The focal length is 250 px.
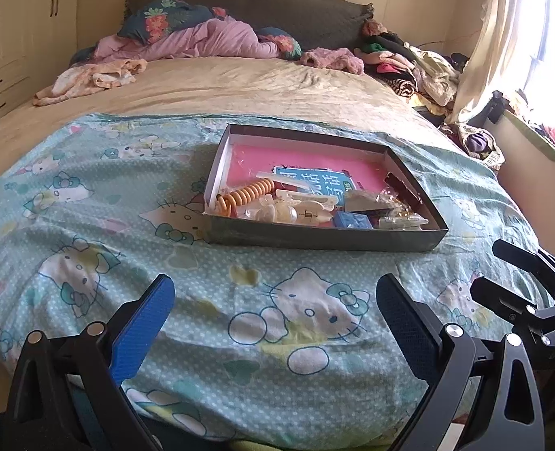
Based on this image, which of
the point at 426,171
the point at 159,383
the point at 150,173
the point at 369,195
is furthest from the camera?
the point at 426,171

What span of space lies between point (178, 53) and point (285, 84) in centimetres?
82.7

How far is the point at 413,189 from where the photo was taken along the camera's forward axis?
13.76 inches

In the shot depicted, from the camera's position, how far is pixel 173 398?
14.9 centimetres

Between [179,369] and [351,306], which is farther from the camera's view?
[351,306]

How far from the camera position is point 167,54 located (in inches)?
42.52

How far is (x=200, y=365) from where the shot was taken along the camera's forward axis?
0.562 ft

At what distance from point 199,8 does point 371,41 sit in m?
1.291

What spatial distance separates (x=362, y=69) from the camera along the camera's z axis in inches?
50.51

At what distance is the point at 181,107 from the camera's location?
518 mm

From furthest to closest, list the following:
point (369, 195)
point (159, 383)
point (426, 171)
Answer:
point (426, 171), point (369, 195), point (159, 383)

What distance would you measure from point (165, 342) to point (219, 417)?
2.93 inches

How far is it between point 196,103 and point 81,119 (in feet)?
0.962

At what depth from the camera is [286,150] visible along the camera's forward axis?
411 mm

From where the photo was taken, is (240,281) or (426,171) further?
(426,171)

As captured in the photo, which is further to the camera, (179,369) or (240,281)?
(240,281)

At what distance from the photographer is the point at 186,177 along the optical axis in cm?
32.0

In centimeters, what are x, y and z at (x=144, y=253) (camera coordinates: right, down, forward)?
(-13.2, 3.0, 22.3)

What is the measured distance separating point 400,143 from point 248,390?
23.11 inches

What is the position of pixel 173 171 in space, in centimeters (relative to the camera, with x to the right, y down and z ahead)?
(-14.7, -7.5, 32.4)

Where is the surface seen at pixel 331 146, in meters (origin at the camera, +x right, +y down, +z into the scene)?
(0.096, -0.138, 0.419)

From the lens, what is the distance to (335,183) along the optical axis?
35.7 centimetres

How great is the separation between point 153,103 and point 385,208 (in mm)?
591
